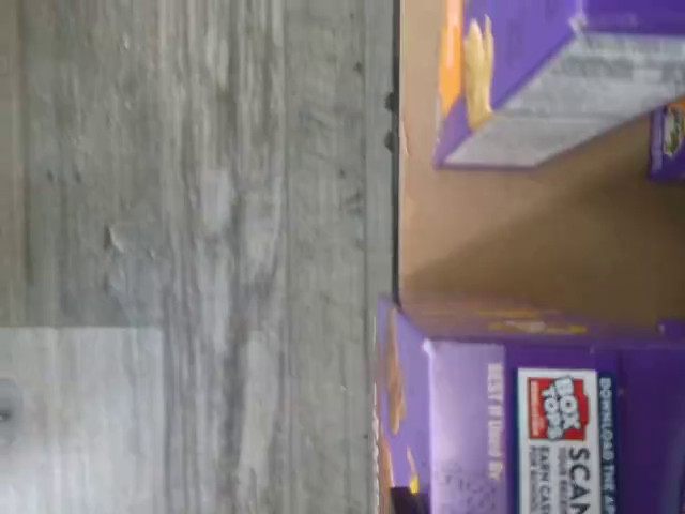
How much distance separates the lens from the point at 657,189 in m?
0.32

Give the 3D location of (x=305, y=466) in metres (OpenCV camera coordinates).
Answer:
(-0.028, 0.120, 0.393)

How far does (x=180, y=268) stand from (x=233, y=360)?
6.4cm

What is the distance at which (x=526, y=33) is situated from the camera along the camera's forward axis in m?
0.15

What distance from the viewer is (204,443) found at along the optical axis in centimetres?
39.2

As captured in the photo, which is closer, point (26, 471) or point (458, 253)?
point (458, 253)

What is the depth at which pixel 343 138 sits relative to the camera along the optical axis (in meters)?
0.39

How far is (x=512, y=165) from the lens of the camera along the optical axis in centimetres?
30.2

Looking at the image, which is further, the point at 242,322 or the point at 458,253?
the point at 242,322

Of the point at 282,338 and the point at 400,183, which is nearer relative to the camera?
the point at 400,183

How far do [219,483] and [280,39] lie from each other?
26.8 centimetres

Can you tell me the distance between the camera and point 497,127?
21.3 cm

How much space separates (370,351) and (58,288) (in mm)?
191

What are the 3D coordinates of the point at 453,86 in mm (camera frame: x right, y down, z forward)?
(40, -71, 254)

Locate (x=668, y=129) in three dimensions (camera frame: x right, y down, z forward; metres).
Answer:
(0.145, -0.064, 0.298)

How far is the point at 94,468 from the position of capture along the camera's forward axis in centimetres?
39.1

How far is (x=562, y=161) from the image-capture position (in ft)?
1.05

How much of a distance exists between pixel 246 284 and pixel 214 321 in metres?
0.03

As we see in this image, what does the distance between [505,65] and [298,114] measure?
0.755ft

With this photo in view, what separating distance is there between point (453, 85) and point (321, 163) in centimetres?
14.6

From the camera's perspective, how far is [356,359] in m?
0.39
